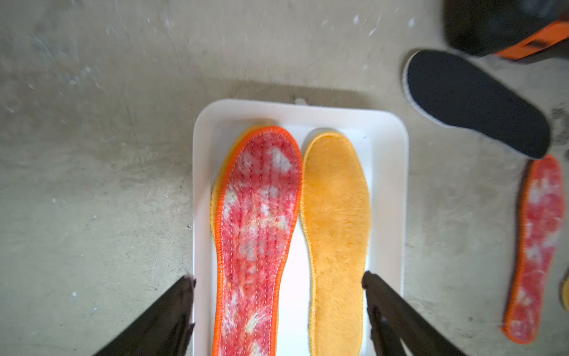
Q1. If the camera image were accidentally flipped horizontally once, which side of the gripper would the fuzzy orange-yellow insole seen at (x=335, y=215) be on, right or left? Answer in JSON.
A1. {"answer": "left"}

Q2. If the wrist camera were remounted upside down, on which side of the gripper would the fuzzy orange-yellow insole seen at (x=335, y=215) show up in its photos, left or right? Answer in JSON.
A2. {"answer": "left"}

